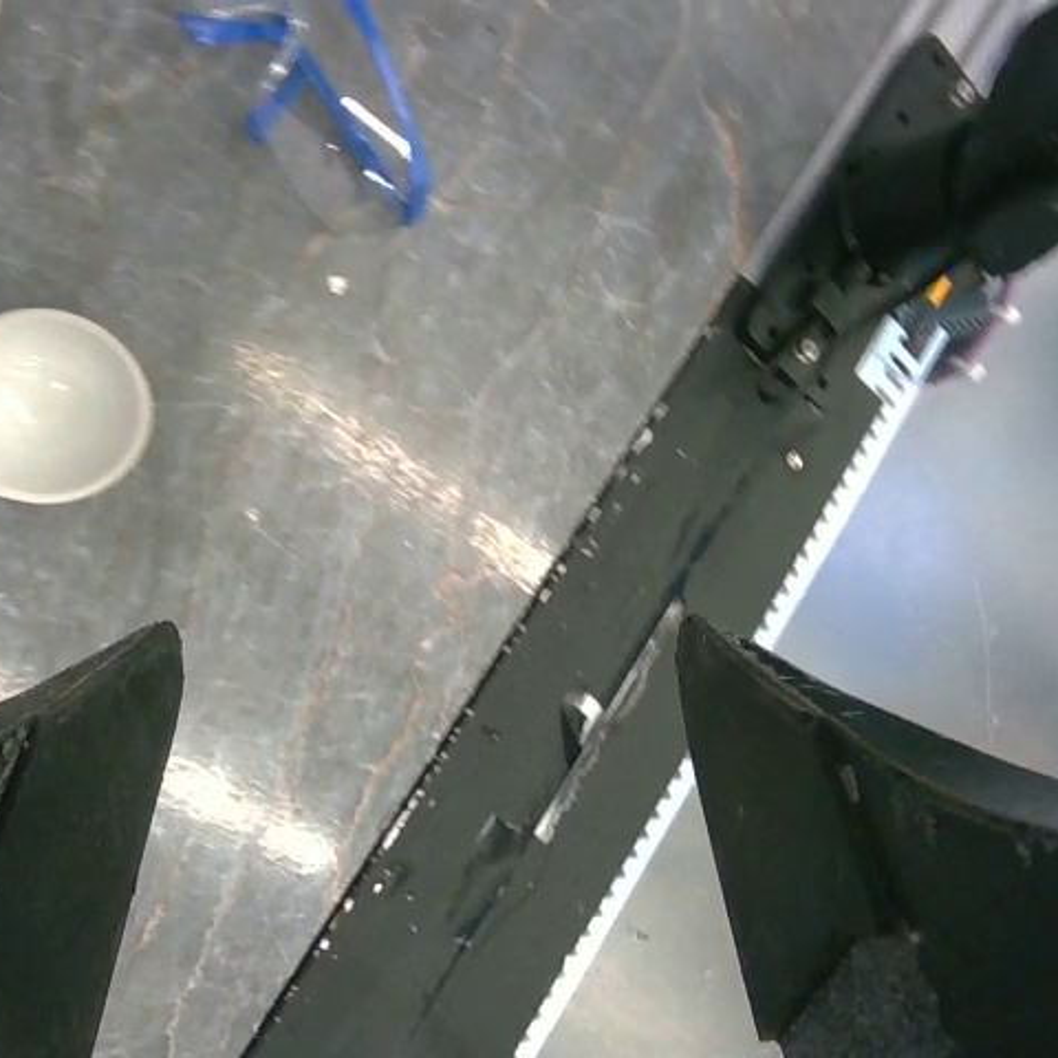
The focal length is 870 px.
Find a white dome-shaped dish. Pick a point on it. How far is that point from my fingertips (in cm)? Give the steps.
Where the fingertips would meet: pixel (427, 640), depth ≈ 14.9 cm
White dome-shaped dish: pixel (45, 397), depth ≈ 29.4 cm
Forward = object depth − fingertip depth = 29.4 − 14.9 = 14.5 cm
Right of the fingertips ≈ -13.3 cm
Down from the fingertips ≈ -6.4 cm
Total distance = √(forward² + right² + down²) = √(14.5² + (-13.3)² + (-6.4)²) = 20.7 cm
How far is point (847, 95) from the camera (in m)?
0.437
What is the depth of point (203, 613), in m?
0.336
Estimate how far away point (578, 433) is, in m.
0.392
